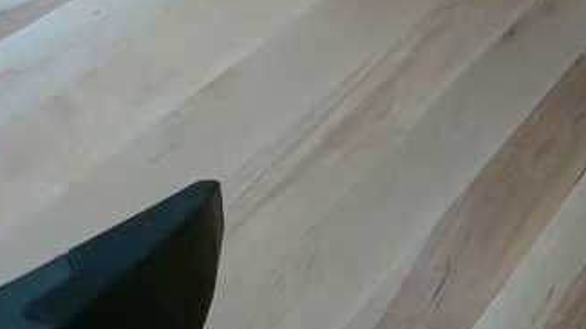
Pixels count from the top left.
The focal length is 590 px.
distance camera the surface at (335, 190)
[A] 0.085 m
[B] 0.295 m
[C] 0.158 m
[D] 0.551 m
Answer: B
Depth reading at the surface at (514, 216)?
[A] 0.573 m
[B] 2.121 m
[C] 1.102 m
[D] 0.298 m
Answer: D
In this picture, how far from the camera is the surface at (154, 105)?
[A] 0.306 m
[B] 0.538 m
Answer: A
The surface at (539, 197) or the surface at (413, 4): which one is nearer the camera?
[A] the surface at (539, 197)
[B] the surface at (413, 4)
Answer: A
